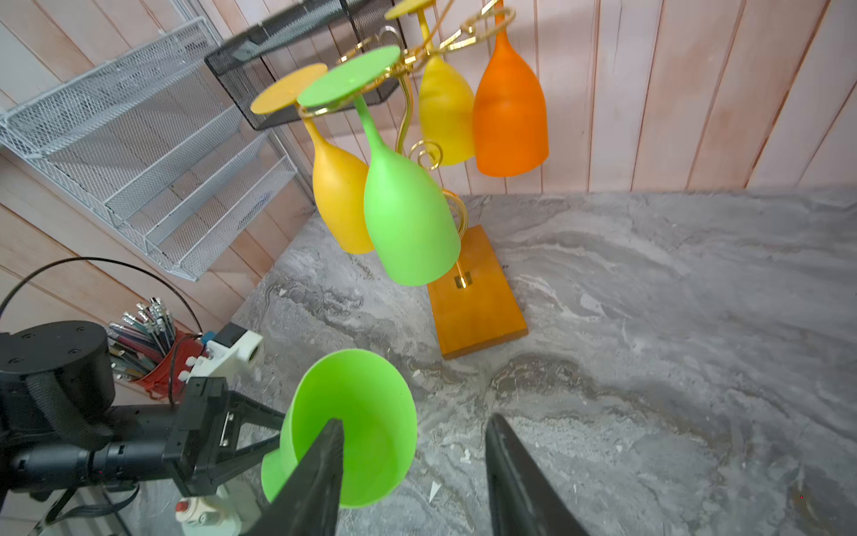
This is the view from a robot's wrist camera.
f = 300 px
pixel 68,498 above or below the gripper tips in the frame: below
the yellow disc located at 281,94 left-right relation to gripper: left
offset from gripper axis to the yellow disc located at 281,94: 12 centimeters left, then 10 centimeters up
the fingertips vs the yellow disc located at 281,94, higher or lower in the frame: lower
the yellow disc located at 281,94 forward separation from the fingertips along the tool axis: 24 centimeters
